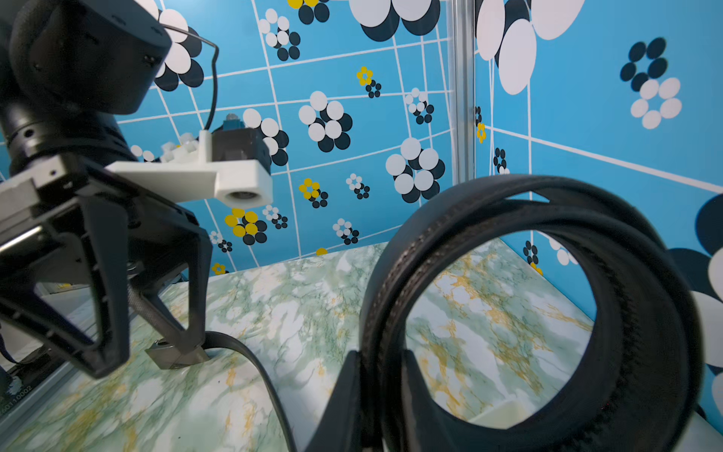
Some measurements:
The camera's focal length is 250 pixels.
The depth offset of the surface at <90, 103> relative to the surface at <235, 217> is -43 cm.
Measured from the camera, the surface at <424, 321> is 36 cm away.
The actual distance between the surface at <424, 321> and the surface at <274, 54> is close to 53 cm.
